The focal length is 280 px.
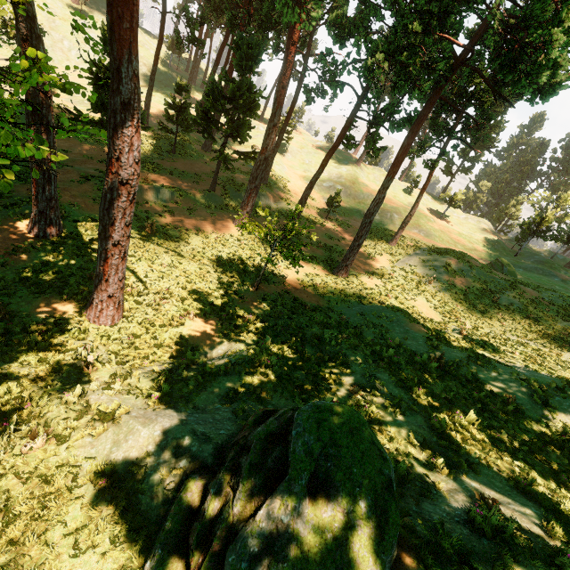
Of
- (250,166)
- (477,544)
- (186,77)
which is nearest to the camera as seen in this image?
(477,544)

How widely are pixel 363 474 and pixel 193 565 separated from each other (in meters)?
2.81

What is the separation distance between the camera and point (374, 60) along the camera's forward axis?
14.5 meters

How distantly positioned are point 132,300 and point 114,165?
606 centimetres

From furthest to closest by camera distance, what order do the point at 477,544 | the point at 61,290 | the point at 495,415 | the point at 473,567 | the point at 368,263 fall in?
the point at 368,263 → the point at 61,290 → the point at 495,415 → the point at 477,544 → the point at 473,567

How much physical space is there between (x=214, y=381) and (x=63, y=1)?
75197mm

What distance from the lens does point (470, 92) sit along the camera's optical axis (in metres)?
24.0

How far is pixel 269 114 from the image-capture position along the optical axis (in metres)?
72.4

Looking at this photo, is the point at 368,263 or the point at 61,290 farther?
the point at 368,263

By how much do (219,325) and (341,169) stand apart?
137ft

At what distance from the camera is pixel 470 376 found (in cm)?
1141

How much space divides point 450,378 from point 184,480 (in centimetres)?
1024

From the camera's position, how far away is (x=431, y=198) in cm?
5775

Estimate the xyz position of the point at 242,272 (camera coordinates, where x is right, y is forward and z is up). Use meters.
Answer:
(-2.62, 17.64, 0.74)

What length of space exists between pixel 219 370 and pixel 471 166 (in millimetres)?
67140

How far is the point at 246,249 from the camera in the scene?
20.3 meters

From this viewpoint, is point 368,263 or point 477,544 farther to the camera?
point 368,263

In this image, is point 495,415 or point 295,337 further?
point 295,337

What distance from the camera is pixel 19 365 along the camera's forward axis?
309 inches

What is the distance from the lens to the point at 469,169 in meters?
57.2

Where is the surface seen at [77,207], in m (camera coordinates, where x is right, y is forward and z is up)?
(-11.75, 16.17, 4.37)

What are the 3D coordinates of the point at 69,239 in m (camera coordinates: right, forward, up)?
(-10.67, 14.13, 2.27)

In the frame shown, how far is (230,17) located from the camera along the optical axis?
76.2 ft
